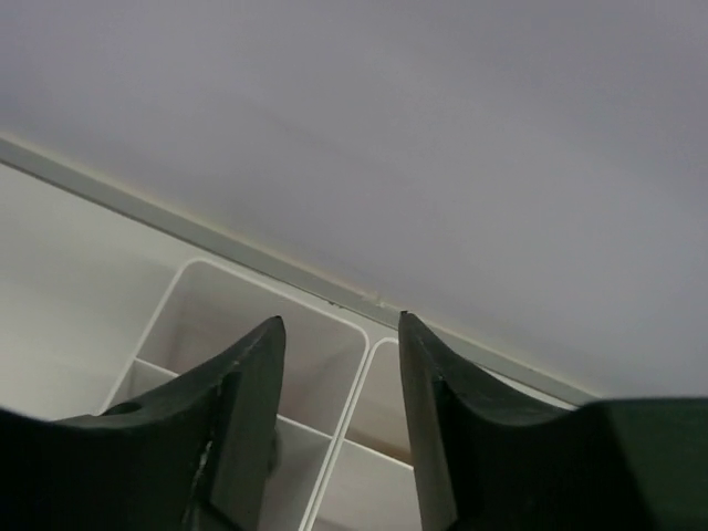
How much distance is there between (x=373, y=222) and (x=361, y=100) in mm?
108

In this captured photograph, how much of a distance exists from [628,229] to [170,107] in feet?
1.232

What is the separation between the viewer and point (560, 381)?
47.3 cm

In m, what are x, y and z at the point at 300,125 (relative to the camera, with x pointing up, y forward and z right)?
(0.109, 0.334, -0.043)

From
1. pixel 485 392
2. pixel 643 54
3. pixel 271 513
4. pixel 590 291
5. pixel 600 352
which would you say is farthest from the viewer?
pixel 600 352

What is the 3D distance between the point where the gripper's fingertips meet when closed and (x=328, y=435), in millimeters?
76

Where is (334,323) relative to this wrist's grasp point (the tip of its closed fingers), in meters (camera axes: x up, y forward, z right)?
(-0.008, 0.068, -0.005)

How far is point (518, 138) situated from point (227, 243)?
26.8 cm

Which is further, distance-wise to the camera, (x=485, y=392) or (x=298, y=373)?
(x=298, y=373)

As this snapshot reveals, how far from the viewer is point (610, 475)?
0.107ft

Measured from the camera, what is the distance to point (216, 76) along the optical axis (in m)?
0.318

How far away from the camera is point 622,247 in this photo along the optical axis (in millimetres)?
358

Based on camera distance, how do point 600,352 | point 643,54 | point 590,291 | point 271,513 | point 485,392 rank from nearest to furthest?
point 485,392
point 271,513
point 643,54
point 590,291
point 600,352

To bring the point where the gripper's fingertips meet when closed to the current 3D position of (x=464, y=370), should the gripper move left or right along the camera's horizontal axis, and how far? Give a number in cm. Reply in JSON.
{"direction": "right", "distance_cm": 2.9}

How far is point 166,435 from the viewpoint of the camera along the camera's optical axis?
0.058m

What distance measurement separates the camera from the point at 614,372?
46.2cm

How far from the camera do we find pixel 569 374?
1.563ft

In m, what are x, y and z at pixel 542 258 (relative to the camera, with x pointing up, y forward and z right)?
(0.009, 0.378, 0.162)

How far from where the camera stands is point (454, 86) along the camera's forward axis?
29.5 centimetres

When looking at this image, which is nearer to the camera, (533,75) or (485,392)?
(485,392)

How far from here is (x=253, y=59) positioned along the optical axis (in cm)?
30.5

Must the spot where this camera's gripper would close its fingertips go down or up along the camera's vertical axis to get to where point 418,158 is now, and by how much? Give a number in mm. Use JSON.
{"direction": "up", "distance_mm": 104}

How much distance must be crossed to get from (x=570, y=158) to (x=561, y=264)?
0.339 feet

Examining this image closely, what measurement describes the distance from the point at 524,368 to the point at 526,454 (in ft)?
1.492

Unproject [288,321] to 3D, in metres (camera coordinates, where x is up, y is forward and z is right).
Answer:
(-0.027, 0.220, -0.034)

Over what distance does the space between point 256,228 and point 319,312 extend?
0.715 feet

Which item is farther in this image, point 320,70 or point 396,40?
point 320,70
